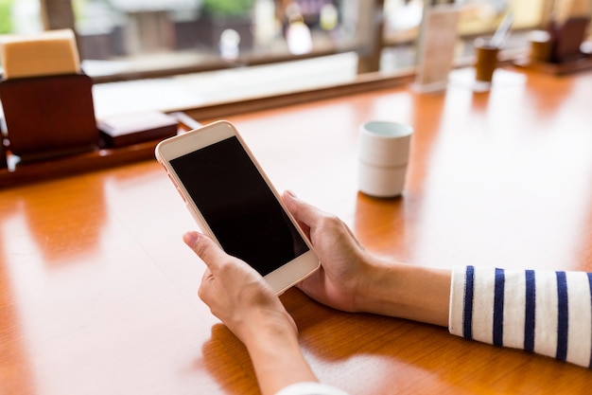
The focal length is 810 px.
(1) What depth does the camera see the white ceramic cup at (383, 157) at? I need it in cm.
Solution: 86.5 centimetres.
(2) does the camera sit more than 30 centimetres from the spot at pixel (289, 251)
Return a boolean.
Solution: True
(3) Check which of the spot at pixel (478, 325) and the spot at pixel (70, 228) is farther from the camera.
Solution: The spot at pixel (70, 228).
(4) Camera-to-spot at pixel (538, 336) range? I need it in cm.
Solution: 63.8 centimetres.
